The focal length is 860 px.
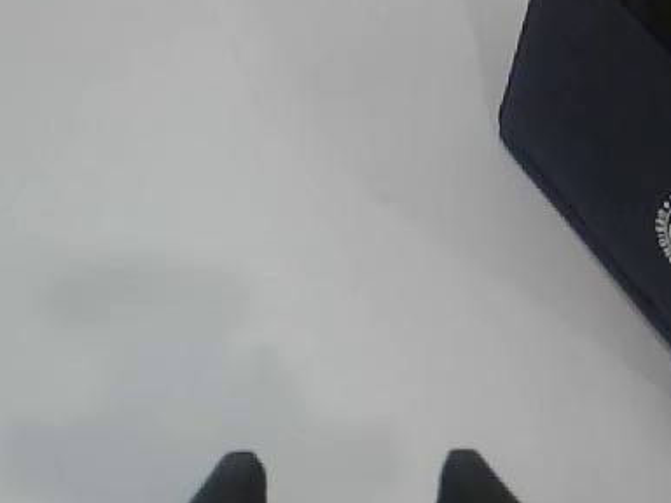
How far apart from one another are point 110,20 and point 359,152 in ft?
0.639

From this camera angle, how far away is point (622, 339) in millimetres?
375

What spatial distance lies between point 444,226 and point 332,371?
0.098 metres

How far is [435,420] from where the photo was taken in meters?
0.354

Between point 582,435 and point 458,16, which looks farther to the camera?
point 458,16

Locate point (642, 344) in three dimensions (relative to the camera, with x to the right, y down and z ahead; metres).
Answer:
(0.133, 0.041, 0.373)

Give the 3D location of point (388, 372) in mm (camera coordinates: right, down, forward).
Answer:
(23, 53, 369)

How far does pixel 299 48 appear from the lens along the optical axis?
51.5cm

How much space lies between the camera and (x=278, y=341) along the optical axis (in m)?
0.382

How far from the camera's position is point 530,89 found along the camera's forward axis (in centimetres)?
40.9

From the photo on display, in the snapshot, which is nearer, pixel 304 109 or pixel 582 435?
pixel 582 435

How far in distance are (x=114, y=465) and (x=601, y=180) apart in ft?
0.783

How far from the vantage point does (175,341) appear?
385mm

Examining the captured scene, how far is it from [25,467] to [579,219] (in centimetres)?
26.8

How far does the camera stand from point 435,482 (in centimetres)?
33.7

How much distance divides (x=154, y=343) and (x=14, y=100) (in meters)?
0.197

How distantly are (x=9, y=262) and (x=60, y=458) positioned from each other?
0.374 ft

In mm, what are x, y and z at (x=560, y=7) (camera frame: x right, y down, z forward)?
(94, -102, 367)

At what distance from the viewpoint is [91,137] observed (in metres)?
0.474

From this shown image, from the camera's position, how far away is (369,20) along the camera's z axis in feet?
1.735
